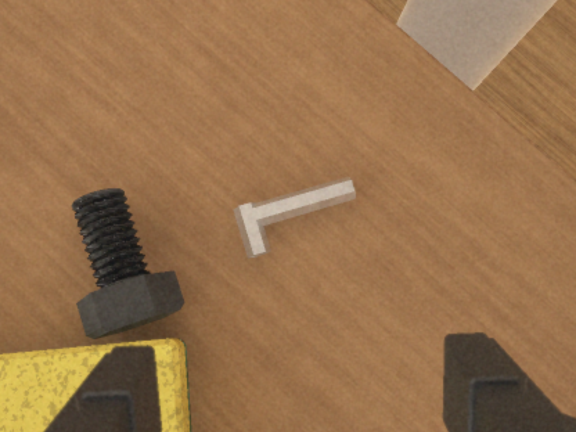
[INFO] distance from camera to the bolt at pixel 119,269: 23 centimetres
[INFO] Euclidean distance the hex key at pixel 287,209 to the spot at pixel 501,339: 10 centimetres
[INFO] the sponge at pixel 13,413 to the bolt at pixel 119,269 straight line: 6 centimetres
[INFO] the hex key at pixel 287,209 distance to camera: 25 centimetres
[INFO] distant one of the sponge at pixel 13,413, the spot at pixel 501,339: The spot at pixel 501,339
